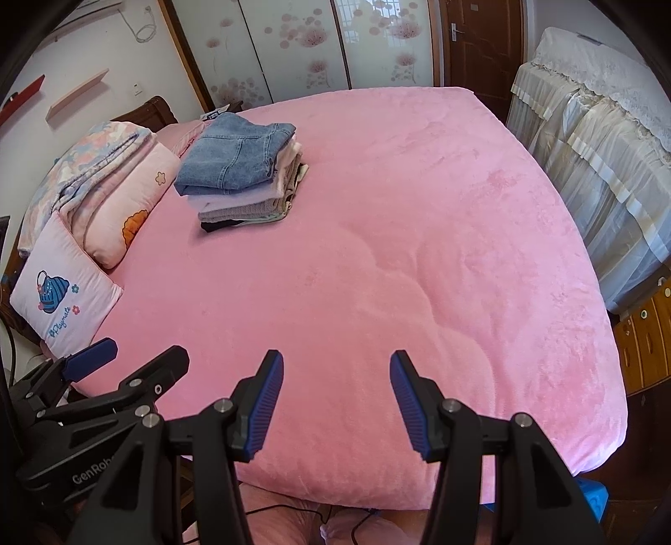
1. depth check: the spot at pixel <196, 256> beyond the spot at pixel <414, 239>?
yes
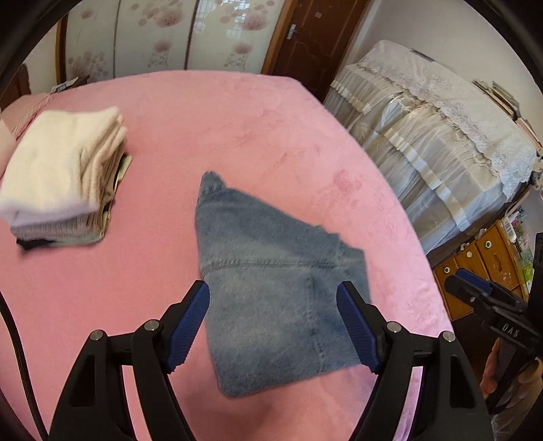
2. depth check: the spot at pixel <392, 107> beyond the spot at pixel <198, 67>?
no
